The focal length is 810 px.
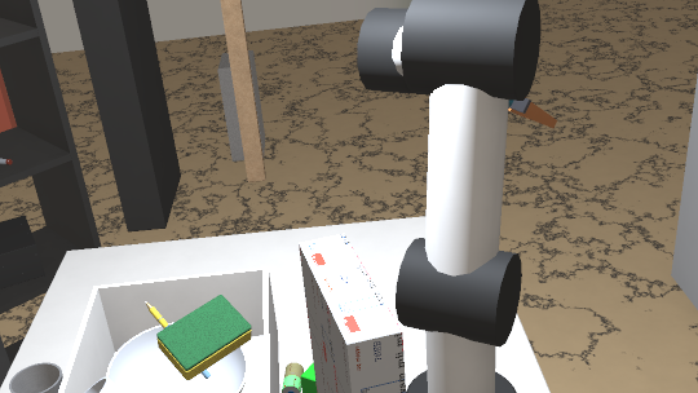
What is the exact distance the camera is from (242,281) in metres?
1.183

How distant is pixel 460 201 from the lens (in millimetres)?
883

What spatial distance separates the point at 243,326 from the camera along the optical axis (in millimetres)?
1052

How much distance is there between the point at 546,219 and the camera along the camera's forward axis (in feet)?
9.110

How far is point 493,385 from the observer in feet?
3.285

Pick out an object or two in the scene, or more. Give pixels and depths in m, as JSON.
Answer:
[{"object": "bowl", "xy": [171, 389], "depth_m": 1.071}, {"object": "battery", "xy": [292, 382], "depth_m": 1.092}, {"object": "box", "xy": [359, 387], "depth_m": 0.773}]

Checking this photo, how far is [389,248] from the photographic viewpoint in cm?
143.8

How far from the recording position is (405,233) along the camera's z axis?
4.864 feet
